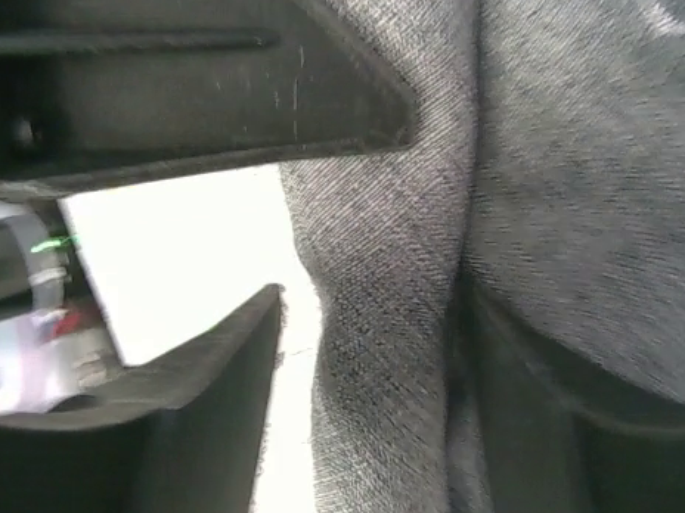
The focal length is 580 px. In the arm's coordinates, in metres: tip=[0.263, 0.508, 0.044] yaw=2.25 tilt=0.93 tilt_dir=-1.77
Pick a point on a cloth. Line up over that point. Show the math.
Cloth: pixel (635, 24)
Where the gripper would land: (373, 296)
Gap right in the image ≈ 0.054 m
Gap up in the image ≈ 0.064 m
Image right, in the arm's axes = (cos(yaw), sin(yaw)) = (cos(2.25), sin(2.25)) = (-0.628, 0.778)
Image up, in the arm's axes = (-sin(yaw), cos(yaw)) = (-0.778, -0.628)
Move = gap right · image right + gap up · image up = 0.054 · (-0.628, 0.778) + 0.064 · (-0.778, -0.628) = (-0.084, 0.002) m
Goal = tip + move = (0.263, 0.508) + (-0.084, 0.002) = (0.179, 0.510) m
Length of the move = √((-0.084)² + 0.002²) = 0.084 m
Already lined up (within 0.02 m)? 0.084 ≥ 0.02, so no
